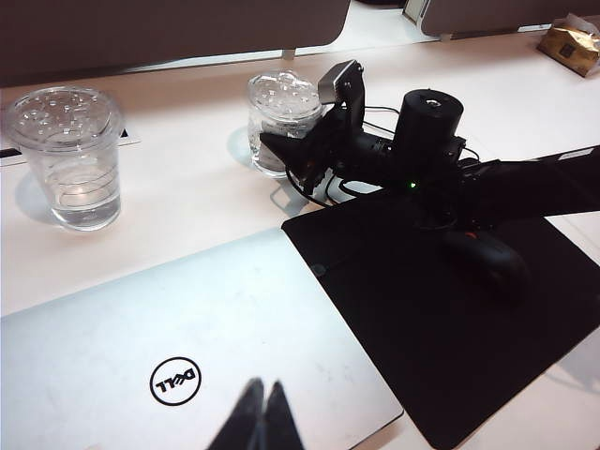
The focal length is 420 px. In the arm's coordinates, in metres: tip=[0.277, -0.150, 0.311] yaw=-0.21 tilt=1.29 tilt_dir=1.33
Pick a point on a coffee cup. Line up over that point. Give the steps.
Coffee cup: at (277, 117)
Spot straight below the gripper: below the picture
Gap right in the picture ≈ -0.008 m
Gap up in the picture ≈ 0.386 m
Picture right, in the arm's axes = (cos(yaw), sin(yaw)) = (cos(-0.21), sin(-0.21)) = (0.978, -0.208)
Picture up, in the arm's axes = (-sin(yaw), cos(yaw)) = (0.208, 0.978)
Move = gap right · picture right + gap up · picture up = -0.008 · (0.978, -0.208) + 0.386 · (0.208, 0.978) = (0.072, 0.379) m
Target = tip + move = (0.277, -0.150) + (0.072, 0.379) = (0.349, 0.229) m
Length of the move = √(0.072² + 0.379²) = 0.386 m
Lined up to begin with (within 0.02 m)? 0.386 ≥ 0.02, so no
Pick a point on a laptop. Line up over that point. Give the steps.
Laptop: at (187, 356)
Spot straight below the gripper: below the picture
Gap right in the picture ≈ -0.057 m
Gap up in the picture ≈ 0.139 m
Picture right, in the arm's axes = (cos(yaw), sin(yaw)) = (cos(-0.21), sin(-0.21)) = (0.978, -0.208)
Picture up, in the arm's axes = (-sin(yaw), cos(yaw)) = (0.208, 0.978)
Move = gap right · picture right + gap up · picture up = -0.057 · (0.978, -0.208) + 0.139 · (0.208, 0.978) = (-0.027, 0.148) m
Target = tip + move = (0.277, -0.150) + (-0.027, 0.148) = (0.250, -0.002) m
Length of the move = √((-0.027)² + 0.148²) = 0.150 m
Lined up to begin with (within 0.02 m)? 0.150 ≥ 0.02, so no
